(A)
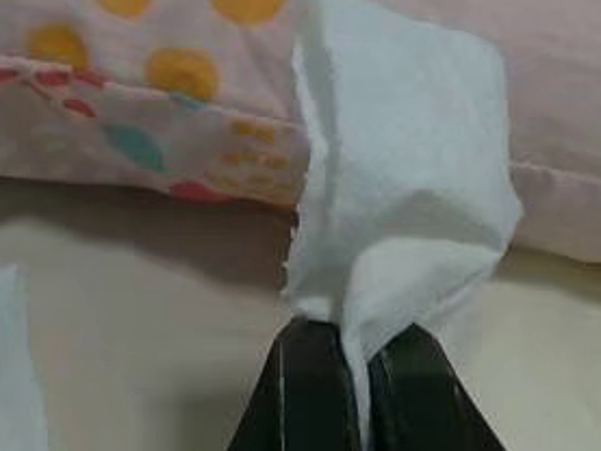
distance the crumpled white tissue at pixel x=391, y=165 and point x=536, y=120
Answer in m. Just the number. 0.107
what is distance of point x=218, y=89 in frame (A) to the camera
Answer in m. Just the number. 0.198
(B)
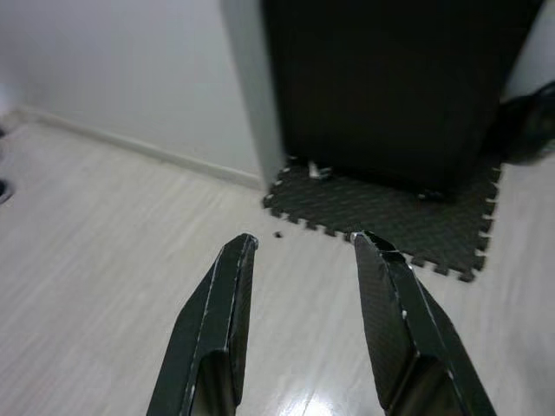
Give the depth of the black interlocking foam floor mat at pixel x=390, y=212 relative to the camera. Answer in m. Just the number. 0.923
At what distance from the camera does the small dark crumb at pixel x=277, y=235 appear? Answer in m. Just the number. 0.938
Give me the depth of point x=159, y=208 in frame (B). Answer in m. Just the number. 1.072
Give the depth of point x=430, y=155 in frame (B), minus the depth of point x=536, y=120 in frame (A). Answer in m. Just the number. 0.642
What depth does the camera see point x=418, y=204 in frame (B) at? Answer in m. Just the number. 0.925
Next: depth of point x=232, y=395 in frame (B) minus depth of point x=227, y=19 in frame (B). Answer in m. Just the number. -0.620
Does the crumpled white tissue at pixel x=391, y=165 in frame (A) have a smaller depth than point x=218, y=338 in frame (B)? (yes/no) No
